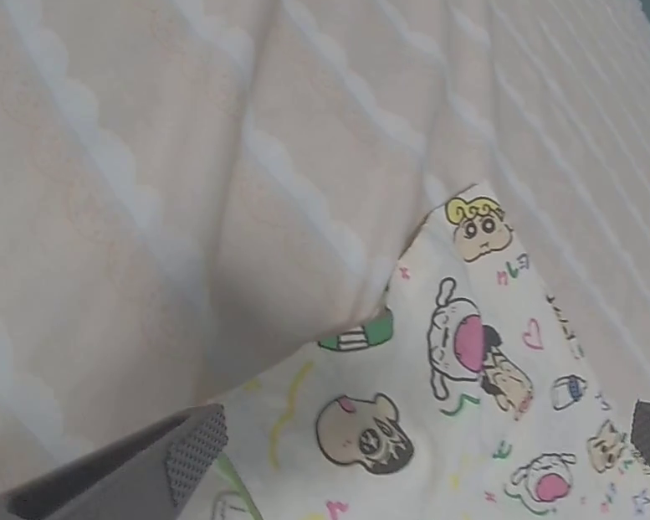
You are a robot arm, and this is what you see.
farther from camera: the point at (40, 193) than the point at (289, 285)? Yes or no? -> No.
distance the point at (341, 163) and the point at (167, 192)
(in inches) -> 3.6 in.
Which one is more distant from the lens: the point at (488, 28) or the point at (341, 163)? -> The point at (488, 28).
Estimate how far from the lens the point at (237, 142) is. (in inches) -> 7.6 in.
What depth would a depth sensor at the camera report for the point at (167, 192), in inches? -> 6.9 in.
depth from camera for the point at (204, 285)
(in inches) -> 6.9 in.
